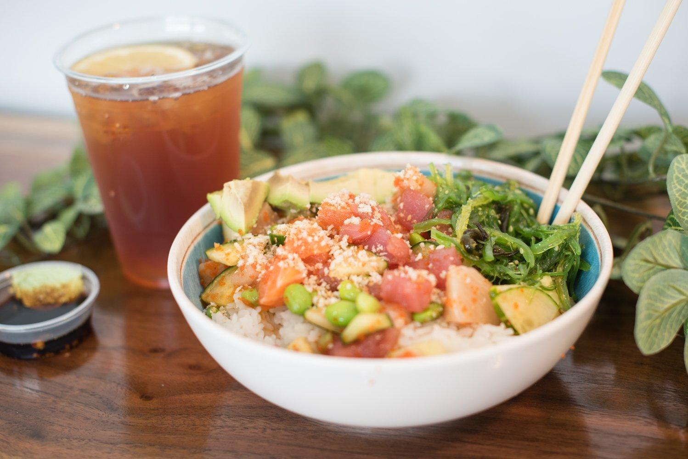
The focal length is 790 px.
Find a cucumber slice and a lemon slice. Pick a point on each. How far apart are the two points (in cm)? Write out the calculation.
Cucumber slice: pixel (523, 306), depth ≈ 31.1 cm
Lemon slice: pixel (136, 61), depth ≈ 40.5 cm
Difference across the image ≈ 21.2 cm
Depth difference = 40.5 − 31.1 = 9.4 cm
Straight-line distance = √(difference across the image² + depth difference²) = √(21.2² + 9.4²) = 23.2 cm
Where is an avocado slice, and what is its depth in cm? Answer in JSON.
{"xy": [356, 185], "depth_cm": 38.0}
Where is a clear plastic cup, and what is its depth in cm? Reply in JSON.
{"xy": [157, 133], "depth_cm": 38.5}
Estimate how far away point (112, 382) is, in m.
0.35
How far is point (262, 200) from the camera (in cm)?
36.9
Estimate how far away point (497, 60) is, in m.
0.50
